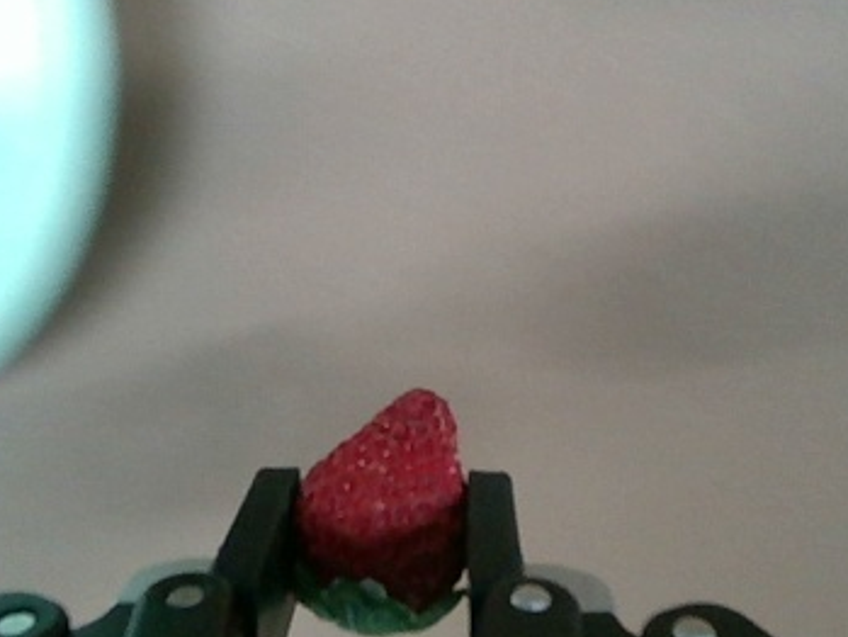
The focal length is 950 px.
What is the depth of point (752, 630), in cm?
11.2
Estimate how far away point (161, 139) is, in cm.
22.7
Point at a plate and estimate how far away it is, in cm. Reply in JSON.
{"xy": [44, 181], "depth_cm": 21.2}
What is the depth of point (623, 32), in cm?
21.7
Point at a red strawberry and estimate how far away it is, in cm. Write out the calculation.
Position in the image: (382, 465)
Endpoints: (381, 412), (381, 633)
Size in the image = 633 - 412 = 221 px
Actual size ~ 3.4 cm
Depth = focal length * actual size / size in the image = 950 * 3.4 / 221 = 14.6 cm
